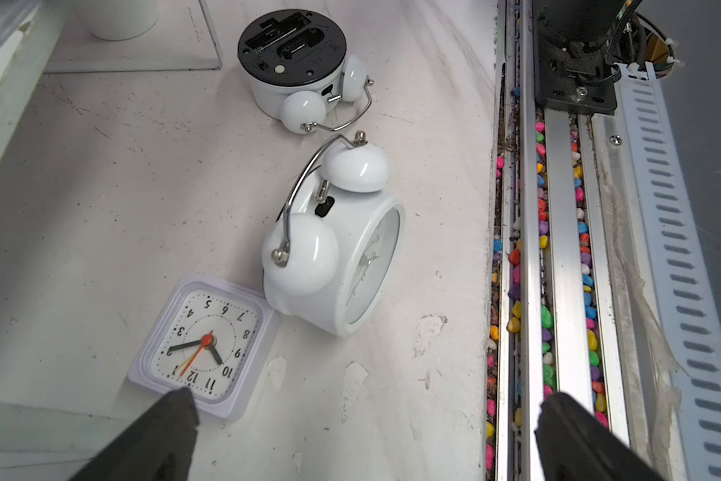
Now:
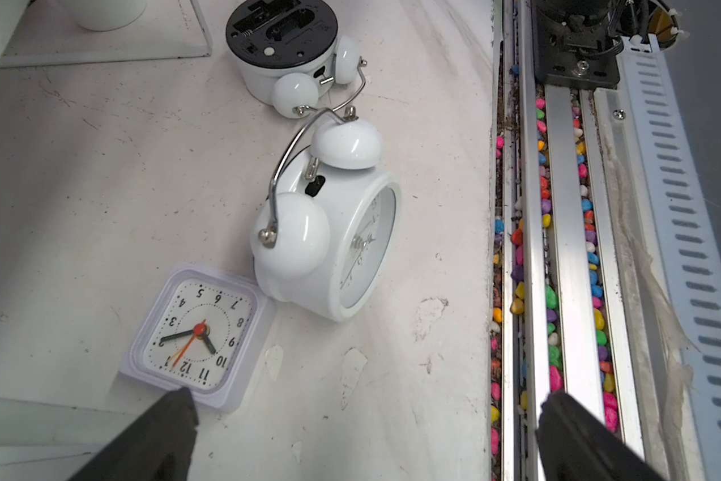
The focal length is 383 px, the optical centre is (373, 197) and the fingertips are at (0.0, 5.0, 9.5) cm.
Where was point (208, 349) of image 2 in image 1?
[214, 359]
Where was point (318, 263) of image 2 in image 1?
[327, 282]
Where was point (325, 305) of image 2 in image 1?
[331, 321]
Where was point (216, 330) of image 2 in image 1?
[222, 341]
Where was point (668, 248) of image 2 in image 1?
[659, 273]
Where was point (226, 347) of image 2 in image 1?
[232, 358]
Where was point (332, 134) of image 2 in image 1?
[343, 158]
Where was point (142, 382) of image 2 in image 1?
[149, 390]
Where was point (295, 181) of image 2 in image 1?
[305, 201]
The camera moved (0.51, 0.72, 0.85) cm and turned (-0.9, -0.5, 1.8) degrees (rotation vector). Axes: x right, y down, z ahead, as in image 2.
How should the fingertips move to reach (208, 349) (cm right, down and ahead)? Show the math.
In image 1: (214, 359)
Lens distortion: small
Corrected for the turn = (214, 359) rotated by (0.9, 0.5, -1.8) degrees = (224, 356)
Parallax in x = 224 - 208 = 16 px
Pixels from centre = 224 - 373 = -149 px
Depth = (focal length * move right - pixels from centre * move ahead) / parallax = (383 * 0.51 - (-149) * 0.85) / 16 = (195.33 - (-126.65)) / 16 = 321.98 / 16 = 20.1 cm
Right of the camera ≈ -8.7 cm
Down from the camera ≈ 7.5 cm
Offset = (right, down, depth) - fingertips = (-8.7, 7.5, 20.1) - (0.0, 5.0, 9.5) = (-8.7, 2.5, 10.6) cm
Between the fingers? no
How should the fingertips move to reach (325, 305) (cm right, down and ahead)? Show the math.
In image 1: (331, 321)
Lens distortion: small
Corrected for the turn = (331, 321) rotated by (0.9, 0.5, -1.8) degrees = (338, 315)
Parallax in x = 338 - 325 = 13 px
Pixels from centre = 338 - 373 = -35 px
Depth = (focal length * move right - pixels from centre * move ahead) / parallax = (383 * 0.51 - (-35) * 0.85) / 13 = (195.33 - (-29.75)) / 13 = 225.08 / 13 = 17.3 cm
Right of the camera ≈ -2.2 cm
Down from the camera ≈ 4.6 cm
Offset = (right, down, depth) - fingertips = (-2.2, 4.6, 17.3) - (0.0, 5.0, 9.5) = (-2.2, -0.4, 7.8) cm
Between the fingers? no
